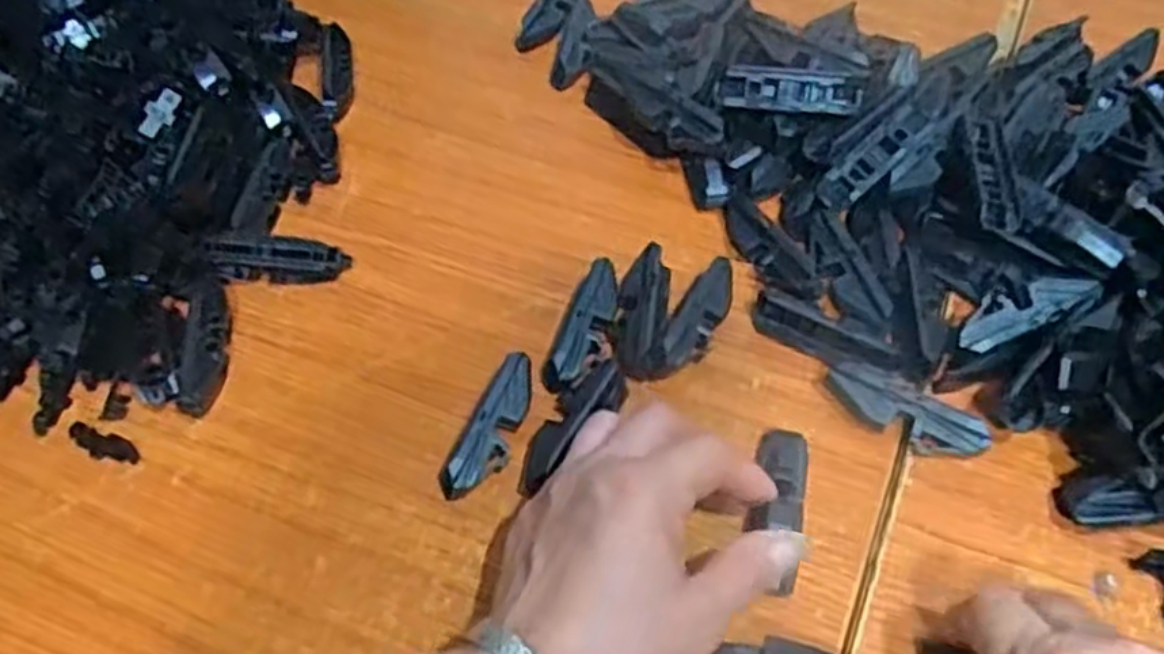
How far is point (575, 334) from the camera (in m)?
0.457
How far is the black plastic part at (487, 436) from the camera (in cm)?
43.2
